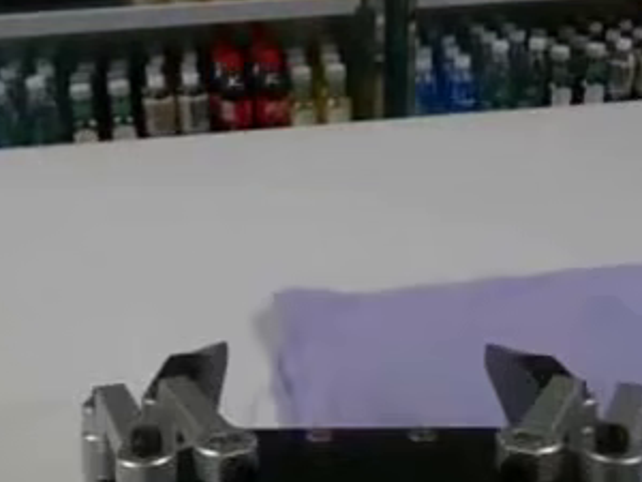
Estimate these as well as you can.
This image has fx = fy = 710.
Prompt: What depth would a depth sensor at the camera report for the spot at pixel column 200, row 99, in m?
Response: 1.371 m

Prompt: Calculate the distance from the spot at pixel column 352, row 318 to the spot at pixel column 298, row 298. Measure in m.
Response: 0.036 m

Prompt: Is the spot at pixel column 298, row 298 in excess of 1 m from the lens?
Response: No

